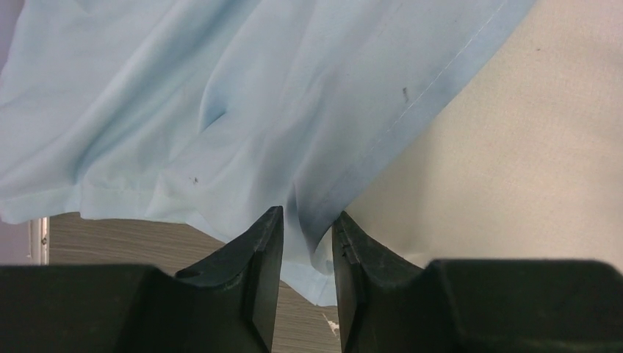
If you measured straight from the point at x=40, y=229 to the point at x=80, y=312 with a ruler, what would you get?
approx 44.1 centimeters

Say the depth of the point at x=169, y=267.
The camera is 32.6 centimeters from the point at x=169, y=267.

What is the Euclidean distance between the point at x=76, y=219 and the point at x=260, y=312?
Best guess: 35.8 centimeters.

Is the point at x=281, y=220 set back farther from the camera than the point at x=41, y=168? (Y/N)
N.

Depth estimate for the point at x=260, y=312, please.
Looks like 8.5 centimeters.

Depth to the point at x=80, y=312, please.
I'd say 3.1 centimeters.

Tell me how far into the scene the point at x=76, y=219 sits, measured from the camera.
Roughly 34.5 centimeters from the viewpoint.

